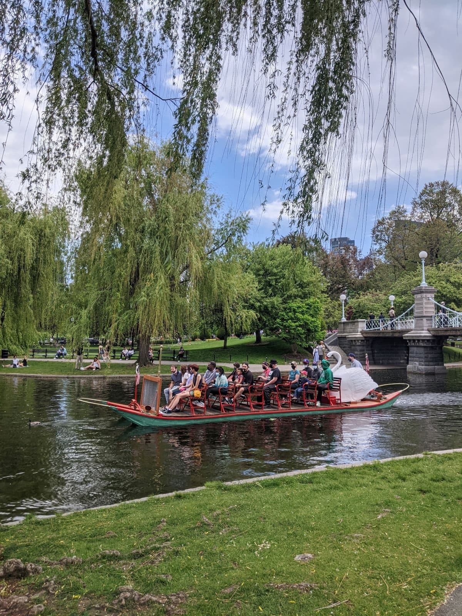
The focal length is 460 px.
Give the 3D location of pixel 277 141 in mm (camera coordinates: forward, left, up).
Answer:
(3654, -364, 1320)

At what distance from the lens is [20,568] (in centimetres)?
432

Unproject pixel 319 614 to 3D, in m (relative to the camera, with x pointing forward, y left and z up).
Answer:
(3.49, -0.67, -2.32)

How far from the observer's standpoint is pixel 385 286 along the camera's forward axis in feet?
184

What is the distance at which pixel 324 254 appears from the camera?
370 centimetres

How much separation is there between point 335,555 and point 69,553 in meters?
2.76

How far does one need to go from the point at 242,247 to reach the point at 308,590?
90.1ft

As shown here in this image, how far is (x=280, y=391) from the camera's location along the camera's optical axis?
17.1 meters

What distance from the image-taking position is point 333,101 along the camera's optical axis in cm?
338

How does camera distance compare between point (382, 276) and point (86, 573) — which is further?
point (382, 276)

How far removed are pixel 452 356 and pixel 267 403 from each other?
3861cm

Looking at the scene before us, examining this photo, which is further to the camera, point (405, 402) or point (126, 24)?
point (405, 402)

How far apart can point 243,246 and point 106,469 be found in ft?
75.0

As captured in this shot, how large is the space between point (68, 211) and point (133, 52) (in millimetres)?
3794

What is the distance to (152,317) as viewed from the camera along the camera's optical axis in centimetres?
2127

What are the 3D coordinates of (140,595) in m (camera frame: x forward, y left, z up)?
(3.89, 0.76, -2.42)

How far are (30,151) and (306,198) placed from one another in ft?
11.1

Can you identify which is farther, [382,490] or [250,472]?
[250,472]

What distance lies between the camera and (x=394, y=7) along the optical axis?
321cm

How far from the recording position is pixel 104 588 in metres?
4.07

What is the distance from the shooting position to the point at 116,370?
1195 inches

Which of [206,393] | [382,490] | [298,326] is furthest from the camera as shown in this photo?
[298,326]

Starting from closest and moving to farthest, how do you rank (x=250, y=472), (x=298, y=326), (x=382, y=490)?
(x=382, y=490) → (x=250, y=472) → (x=298, y=326)
